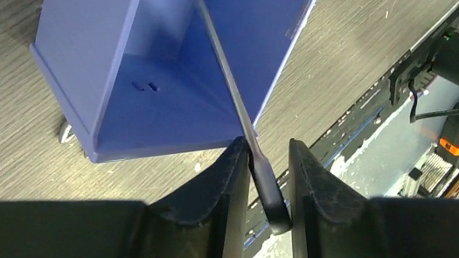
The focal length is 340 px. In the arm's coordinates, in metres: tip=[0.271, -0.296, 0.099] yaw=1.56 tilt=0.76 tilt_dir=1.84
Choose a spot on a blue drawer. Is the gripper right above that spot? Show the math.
Blue drawer: at (89, 23)
Going straight down, the gripper lands at: (223, 106)
Offset right in the picture ≈ -0.046 m
Offset up in the picture ≈ 0.060 m
Picture right, in the arm's axes = (cos(yaw), sin(yaw)) = (cos(1.56), sin(1.56)) = (0.011, 1.000)
Picture up, in the arm's axes = (-sin(yaw), cos(yaw)) = (-1.000, 0.011)
Move = offset right × picture right + offset up × picture up = -0.046 × (0.011, 1.000) + 0.060 × (-1.000, 0.011) = (-0.061, -0.045) m
Goal = tip + move = (0.271, -0.296) + (-0.061, -0.045) = (0.210, -0.341) m
Length of the move = √((-0.061)² + (-0.045)²) = 0.076 m
Lined up (within 0.02 m)? 0.076 ≥ 0.02, so no
